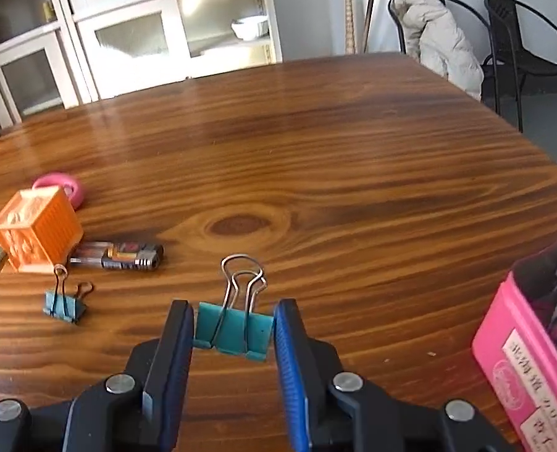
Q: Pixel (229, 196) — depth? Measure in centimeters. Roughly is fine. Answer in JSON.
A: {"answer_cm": 33}
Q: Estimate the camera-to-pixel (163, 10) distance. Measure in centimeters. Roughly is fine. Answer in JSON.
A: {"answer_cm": 126}
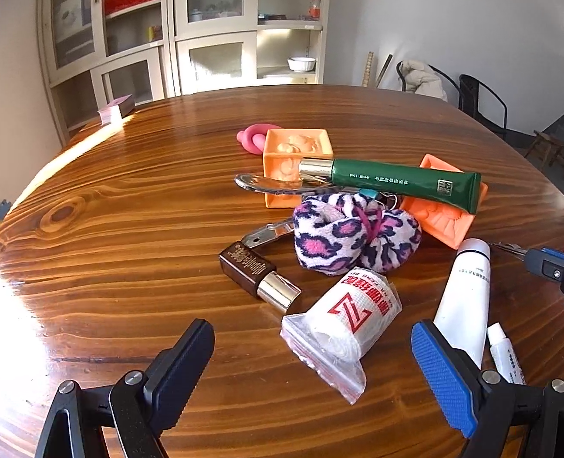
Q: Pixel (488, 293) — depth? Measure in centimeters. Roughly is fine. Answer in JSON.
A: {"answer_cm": 14}
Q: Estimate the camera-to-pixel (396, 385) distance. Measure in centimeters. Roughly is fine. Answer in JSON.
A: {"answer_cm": 12}
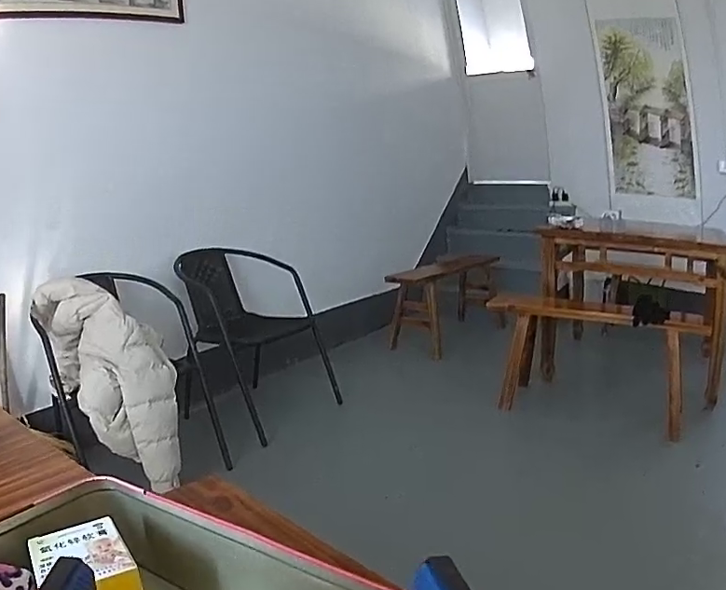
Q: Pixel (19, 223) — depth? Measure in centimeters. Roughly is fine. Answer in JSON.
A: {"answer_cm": 181}
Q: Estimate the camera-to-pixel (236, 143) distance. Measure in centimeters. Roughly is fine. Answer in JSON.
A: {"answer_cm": 263}
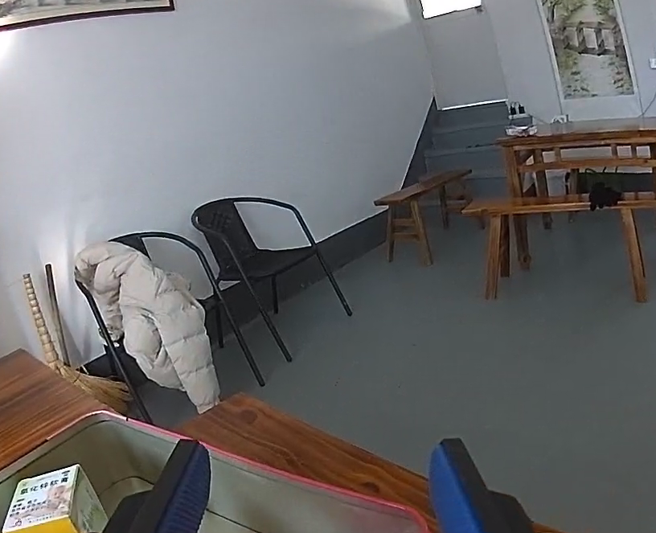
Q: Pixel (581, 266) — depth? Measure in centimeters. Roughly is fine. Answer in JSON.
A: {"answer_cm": 240}
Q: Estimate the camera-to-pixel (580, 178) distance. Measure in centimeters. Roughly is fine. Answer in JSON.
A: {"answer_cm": 331}
